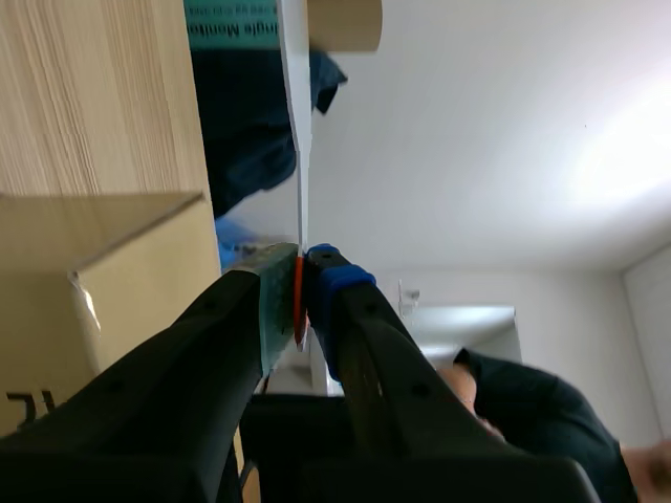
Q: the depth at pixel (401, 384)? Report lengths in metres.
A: 0.07
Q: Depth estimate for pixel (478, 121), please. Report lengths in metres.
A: 1.28
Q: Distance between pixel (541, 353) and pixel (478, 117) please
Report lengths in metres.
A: 1.64
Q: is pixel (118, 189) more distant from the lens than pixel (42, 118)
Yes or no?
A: Yes.
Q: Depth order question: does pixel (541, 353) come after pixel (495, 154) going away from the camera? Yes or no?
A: Yes.
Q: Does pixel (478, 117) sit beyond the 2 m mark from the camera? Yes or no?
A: No.
